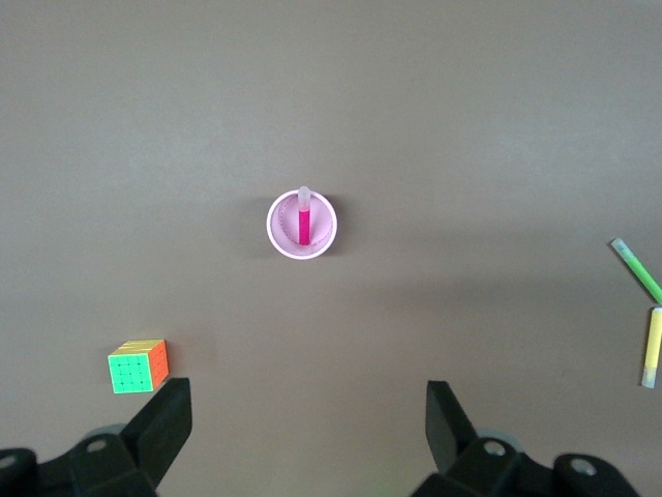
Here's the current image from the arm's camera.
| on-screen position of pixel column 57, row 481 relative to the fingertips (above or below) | Below. |
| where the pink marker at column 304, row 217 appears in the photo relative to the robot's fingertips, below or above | Above. |
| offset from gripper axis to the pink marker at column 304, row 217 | Left 3.0 cm; up 7.6 cm. |
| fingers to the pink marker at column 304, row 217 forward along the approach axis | 38.6 cm. |
